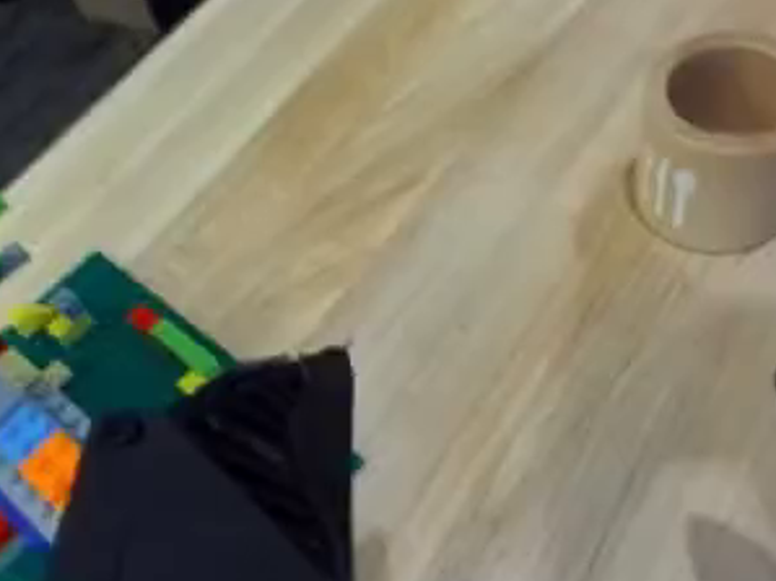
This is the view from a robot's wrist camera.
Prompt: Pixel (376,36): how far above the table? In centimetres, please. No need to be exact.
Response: 0

